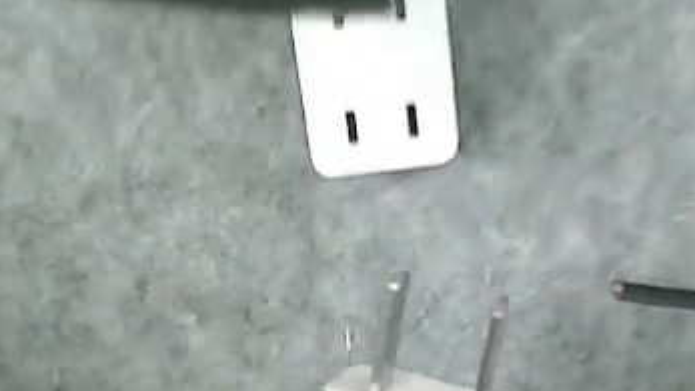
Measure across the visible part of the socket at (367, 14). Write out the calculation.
True size ≈ 3.2 cm
Opposite edges: (292, 24), (445, 5)
Size in the image = √((445 − 292)² + (24 − 5)²) = 154 px
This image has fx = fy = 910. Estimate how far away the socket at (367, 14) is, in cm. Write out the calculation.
Depth = focal length × true size ÷ size in the image = 910 × 3.2 ÷ 154 = 18.9 cm
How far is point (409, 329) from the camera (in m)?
0.23
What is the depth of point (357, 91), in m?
0.19
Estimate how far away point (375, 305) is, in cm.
22.4
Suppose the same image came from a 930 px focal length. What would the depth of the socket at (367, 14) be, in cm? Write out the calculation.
Depth = focal length × true size ÷ size in the image = 930 × 3.2 ÷ 154 = 19.3 cm
